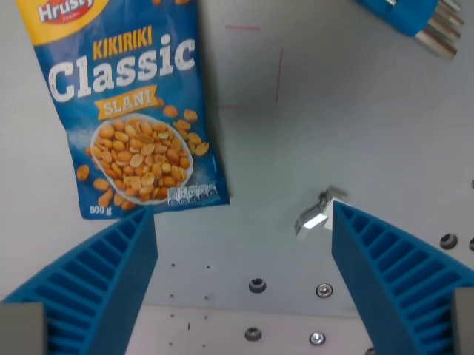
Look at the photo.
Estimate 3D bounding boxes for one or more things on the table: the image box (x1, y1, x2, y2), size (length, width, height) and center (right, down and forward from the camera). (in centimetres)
silver metal bracket: [294, 187, 347, 240], [6.0, 2.4, 1.9], [7.9, 3.6, 42.8] cm

